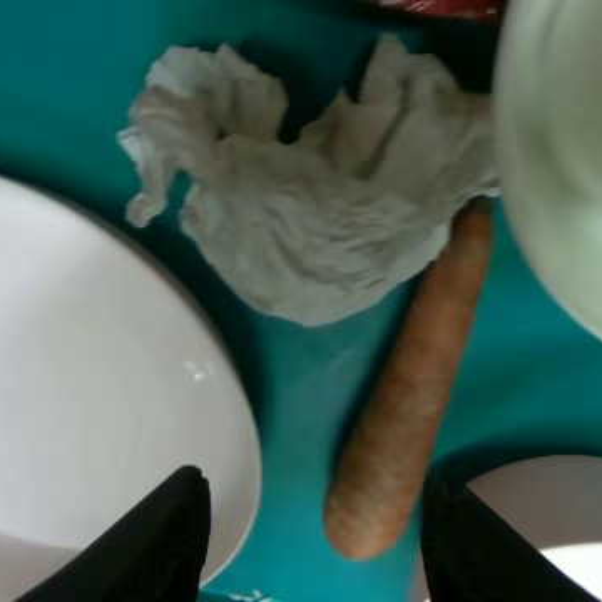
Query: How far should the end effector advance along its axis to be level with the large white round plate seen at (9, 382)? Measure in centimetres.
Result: 9 centimetres.
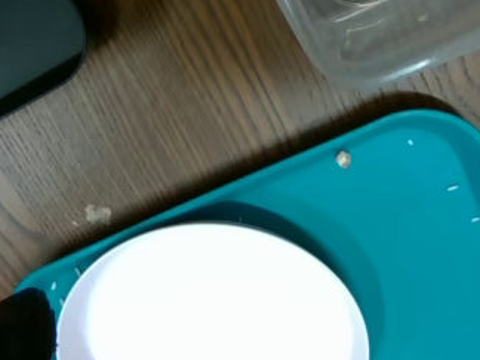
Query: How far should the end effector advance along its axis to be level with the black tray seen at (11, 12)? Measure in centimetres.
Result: 17 centimetres.
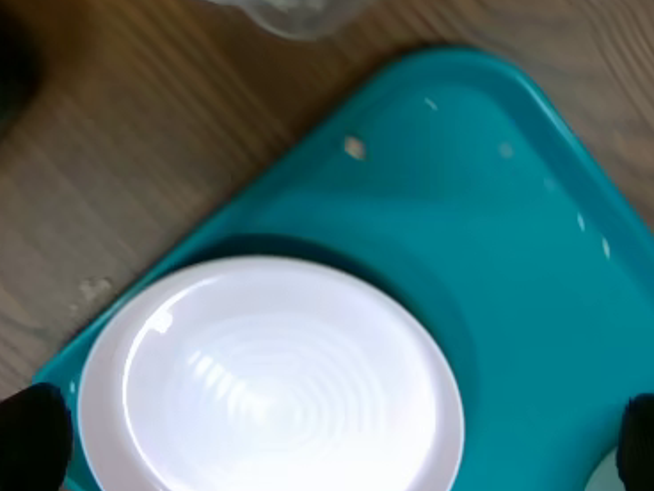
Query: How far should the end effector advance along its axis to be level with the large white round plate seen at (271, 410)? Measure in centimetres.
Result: 15 centimetres.
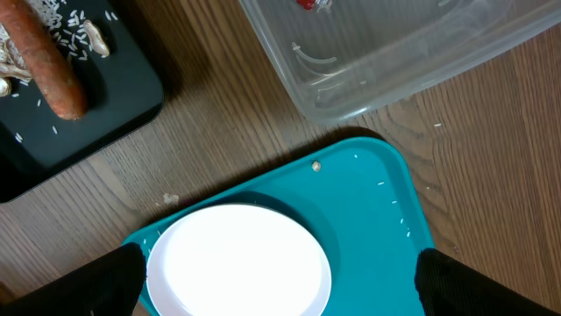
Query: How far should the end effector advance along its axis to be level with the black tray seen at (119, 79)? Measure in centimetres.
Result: 17 centimetres.
